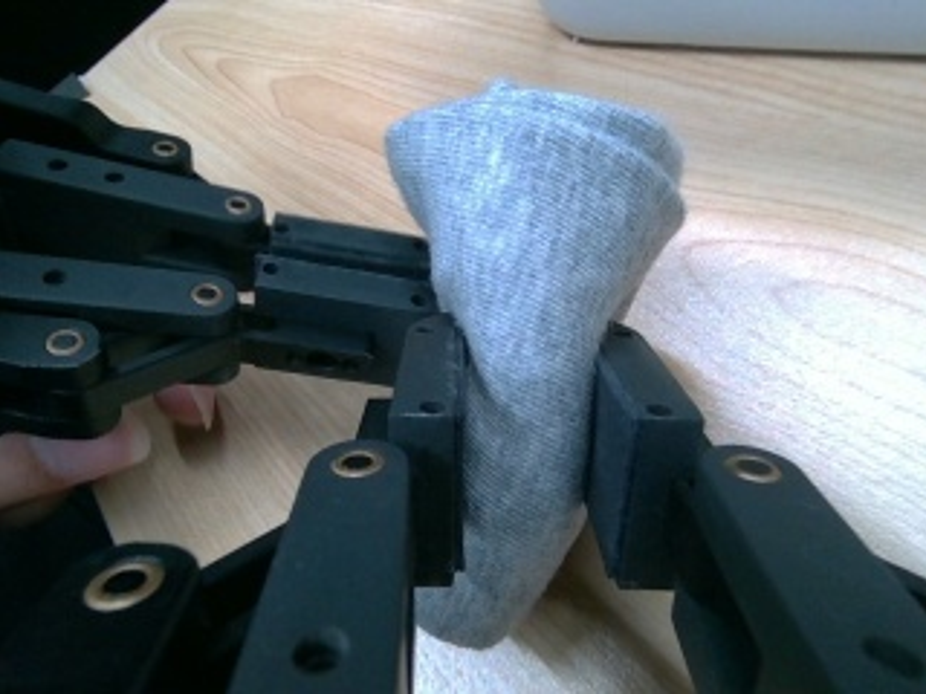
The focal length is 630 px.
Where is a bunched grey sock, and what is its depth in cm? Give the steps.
Location: (536, 290)
Endpoints: (530, 91), (562, 559)
Size in pixels = sqrt((562 - 530)^2 + (559 - 91)^2) = 469 px
Physical size: about 6.2 cm
Depth = focal length * physical size / size in pixels = 630 * 6.2 / 469 = 8.3 cm
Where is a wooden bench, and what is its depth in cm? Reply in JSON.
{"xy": [869, 247], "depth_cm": 11.9}
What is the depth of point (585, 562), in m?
0.110
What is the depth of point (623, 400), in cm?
7.4
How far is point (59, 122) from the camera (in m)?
0.119
